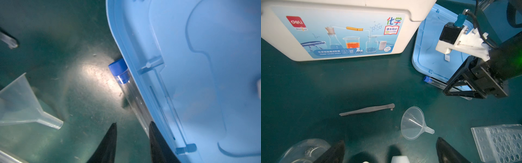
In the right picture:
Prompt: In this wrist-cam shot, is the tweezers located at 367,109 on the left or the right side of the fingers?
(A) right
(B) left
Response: (B)

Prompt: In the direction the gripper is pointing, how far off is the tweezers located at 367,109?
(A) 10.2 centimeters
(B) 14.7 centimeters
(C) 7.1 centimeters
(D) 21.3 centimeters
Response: (A)

